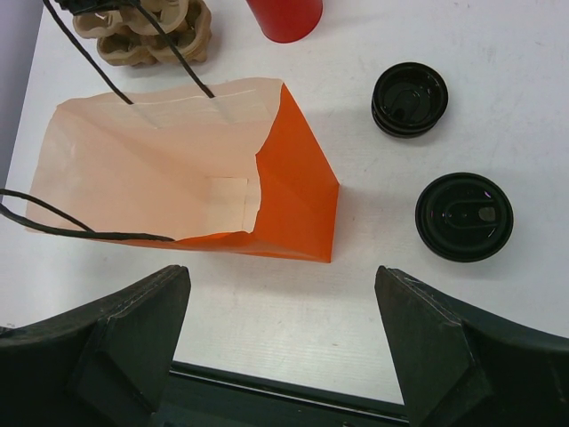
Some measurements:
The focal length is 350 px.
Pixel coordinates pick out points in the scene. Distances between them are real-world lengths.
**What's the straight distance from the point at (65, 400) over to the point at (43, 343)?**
About 1.4 centimeters.

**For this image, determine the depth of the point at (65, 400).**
About 6.6 centimeters.

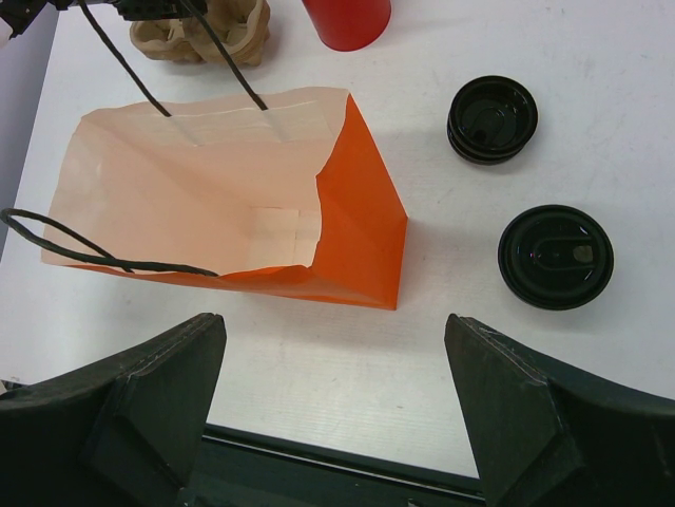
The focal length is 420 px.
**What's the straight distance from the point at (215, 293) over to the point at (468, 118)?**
About 37.4 centimeters.

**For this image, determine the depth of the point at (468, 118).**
About 44.7 centimeters.

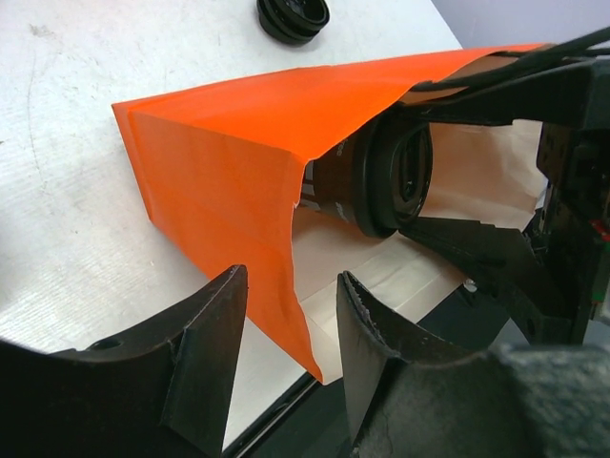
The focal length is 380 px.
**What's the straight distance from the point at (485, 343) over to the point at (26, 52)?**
About 63.8 centimeters.

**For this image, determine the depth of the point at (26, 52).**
About 35.8 centimeters.

